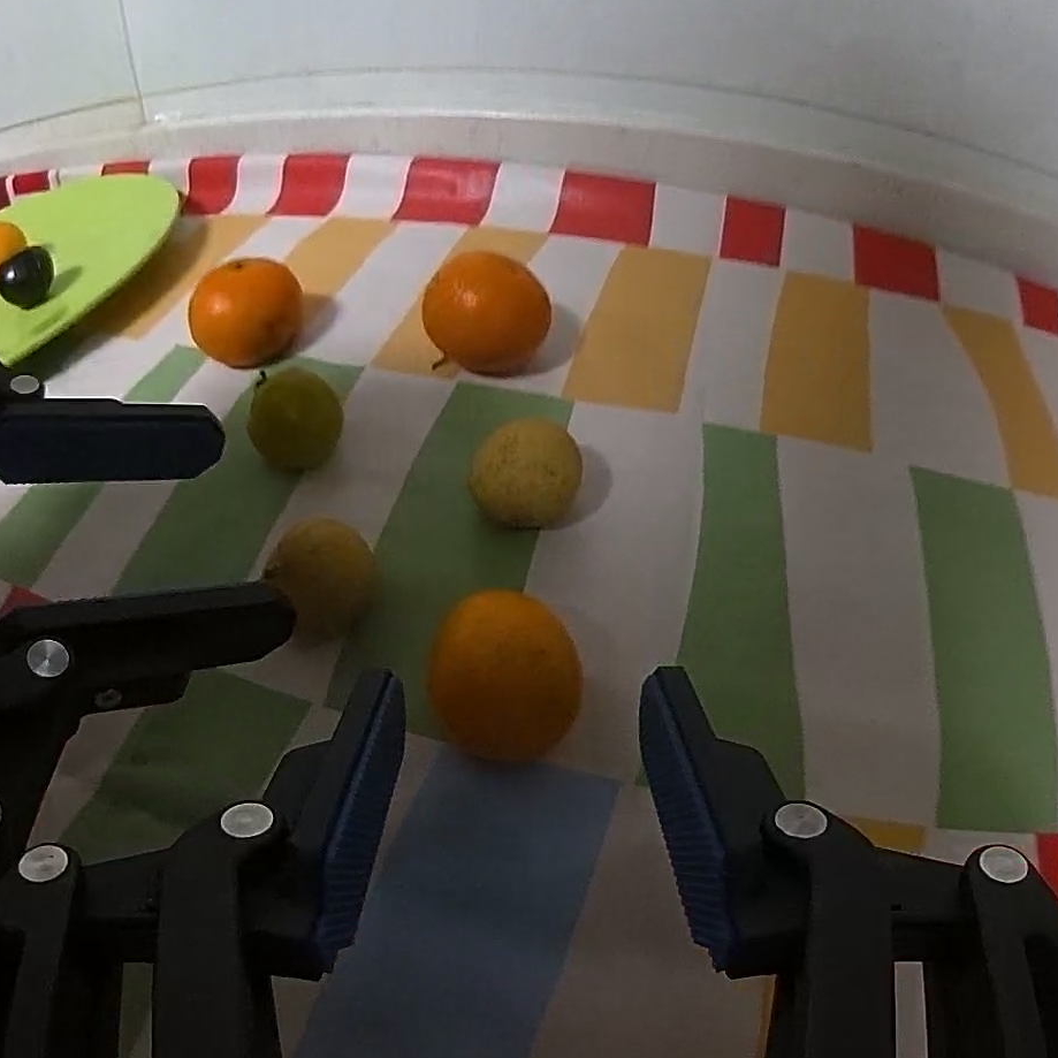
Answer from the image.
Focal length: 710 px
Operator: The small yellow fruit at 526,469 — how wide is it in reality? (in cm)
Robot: 2.8
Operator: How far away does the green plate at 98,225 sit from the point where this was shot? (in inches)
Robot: 12.3
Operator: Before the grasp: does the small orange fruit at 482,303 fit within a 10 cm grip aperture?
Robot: yep
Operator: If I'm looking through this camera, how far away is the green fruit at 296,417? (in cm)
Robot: 18.6
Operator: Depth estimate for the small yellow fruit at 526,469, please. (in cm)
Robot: 17.0
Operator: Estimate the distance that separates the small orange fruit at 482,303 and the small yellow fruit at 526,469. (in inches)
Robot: 2.5
